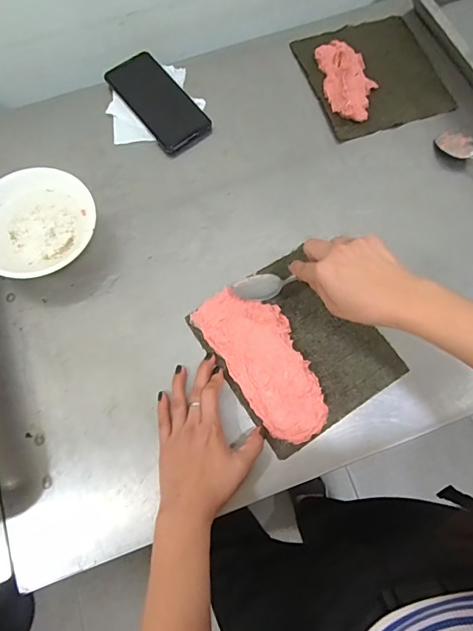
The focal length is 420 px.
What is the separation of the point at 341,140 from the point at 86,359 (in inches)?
17.25

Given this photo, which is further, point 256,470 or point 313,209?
point 313,209

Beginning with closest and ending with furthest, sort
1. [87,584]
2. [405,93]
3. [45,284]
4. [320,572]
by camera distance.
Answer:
[320,572] < [45,284] < [405,93] < [87,584]

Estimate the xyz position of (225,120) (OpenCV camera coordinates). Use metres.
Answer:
(-0.016, -0.273, 0.594)

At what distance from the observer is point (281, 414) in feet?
1.51

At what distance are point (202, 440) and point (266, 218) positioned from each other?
288 millimetres

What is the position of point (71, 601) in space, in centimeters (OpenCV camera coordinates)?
(-41.4, 71.8, 106.5)

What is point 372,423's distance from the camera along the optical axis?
0.47 metres

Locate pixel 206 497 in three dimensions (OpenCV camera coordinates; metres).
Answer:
(-0.027, 0.166, 0.387)

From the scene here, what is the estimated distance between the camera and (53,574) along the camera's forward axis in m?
0.42

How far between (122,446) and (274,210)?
0.34 m

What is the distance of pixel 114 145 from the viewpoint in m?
0.59

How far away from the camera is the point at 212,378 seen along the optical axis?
18.37 inches

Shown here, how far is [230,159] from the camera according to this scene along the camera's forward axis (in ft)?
1.89

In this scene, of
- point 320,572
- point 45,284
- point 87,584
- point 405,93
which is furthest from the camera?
point 87,584

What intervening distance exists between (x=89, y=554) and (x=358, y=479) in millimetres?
924

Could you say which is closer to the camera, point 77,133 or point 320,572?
point 320,572

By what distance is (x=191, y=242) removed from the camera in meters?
0.54

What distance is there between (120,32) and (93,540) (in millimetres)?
659

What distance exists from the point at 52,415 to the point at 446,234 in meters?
0.51

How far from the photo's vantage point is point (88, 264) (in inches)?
20.73

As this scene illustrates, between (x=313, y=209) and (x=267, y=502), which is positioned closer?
(x=313, y=209)

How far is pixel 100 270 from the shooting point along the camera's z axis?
0.53 meters
